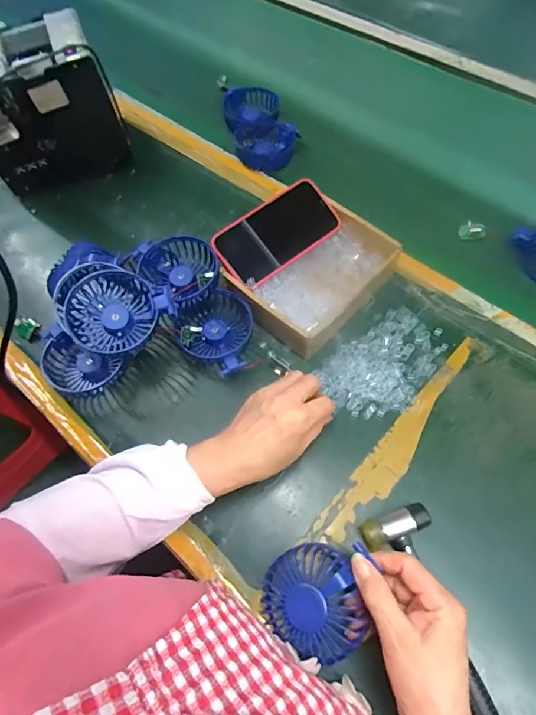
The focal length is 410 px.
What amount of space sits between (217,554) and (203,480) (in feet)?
0.281

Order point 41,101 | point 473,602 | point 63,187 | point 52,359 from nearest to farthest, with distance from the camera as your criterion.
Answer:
1. point 473,602
2. point 52,359
3. point 41,101
4. point 63,187

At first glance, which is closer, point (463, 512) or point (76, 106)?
point (463, 512)

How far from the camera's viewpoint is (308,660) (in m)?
0.291

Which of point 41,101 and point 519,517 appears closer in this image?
point 519,517

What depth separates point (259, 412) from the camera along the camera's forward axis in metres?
0.372

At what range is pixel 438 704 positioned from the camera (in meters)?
0.260

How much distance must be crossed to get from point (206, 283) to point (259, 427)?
17.9 centimetres

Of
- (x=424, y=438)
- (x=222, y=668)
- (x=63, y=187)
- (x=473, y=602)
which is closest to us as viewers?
(x=222, y=668)

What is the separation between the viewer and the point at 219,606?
0.931 ft

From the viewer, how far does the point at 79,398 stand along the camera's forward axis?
46.3 centimetres

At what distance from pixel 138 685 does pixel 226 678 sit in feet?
0.188

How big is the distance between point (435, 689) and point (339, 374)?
27.6 cm

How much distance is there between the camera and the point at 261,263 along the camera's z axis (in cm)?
48.1

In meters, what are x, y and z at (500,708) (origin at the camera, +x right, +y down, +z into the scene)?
(0.184, 0.278, 0.315)

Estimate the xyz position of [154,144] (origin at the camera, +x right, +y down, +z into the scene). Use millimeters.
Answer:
(-176, -331, 639)

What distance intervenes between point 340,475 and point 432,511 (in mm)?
91

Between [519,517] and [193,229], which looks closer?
[519,517]

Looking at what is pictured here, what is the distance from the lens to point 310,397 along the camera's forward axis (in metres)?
0.389

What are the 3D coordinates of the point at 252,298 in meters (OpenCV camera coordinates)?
(-0.017, -0.066, 0.455)

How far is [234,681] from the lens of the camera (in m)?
0.242

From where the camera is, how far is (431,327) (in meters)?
0.475

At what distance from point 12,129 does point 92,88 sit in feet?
0.417
